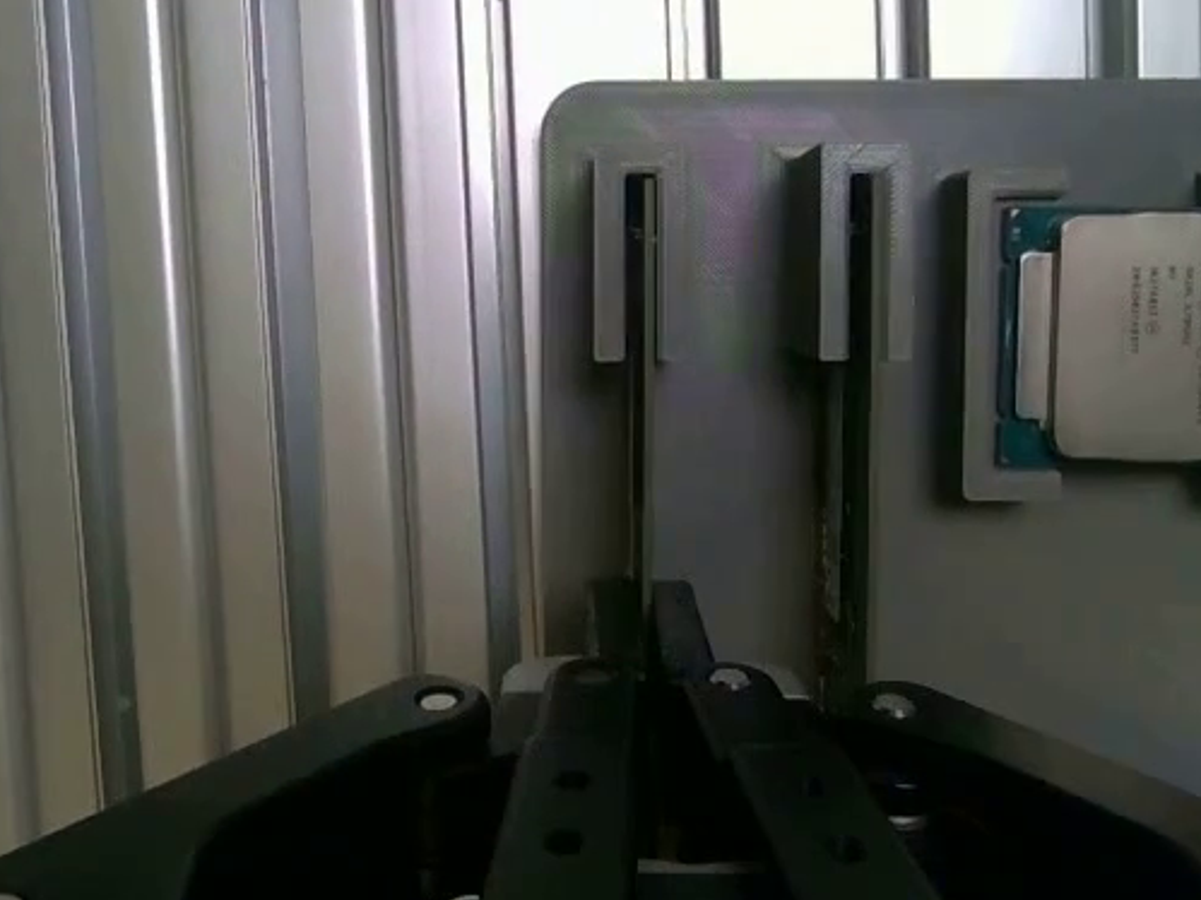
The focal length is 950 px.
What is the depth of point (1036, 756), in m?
0.091
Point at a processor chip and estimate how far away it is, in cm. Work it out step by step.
Location: (1168, 297)
Edges: (1161, 459), (1170, 212)
Span in pixels = √((1170 - 1161)² + (459 - 212)²) = 247 px
Actual span ≈ 4.2 cm
Distance from the camera = focal length · actual span / span in pixels = 950 · 4.2 / 247 = 16.2 cm
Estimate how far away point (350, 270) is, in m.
0.183
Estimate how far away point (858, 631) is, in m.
0.165
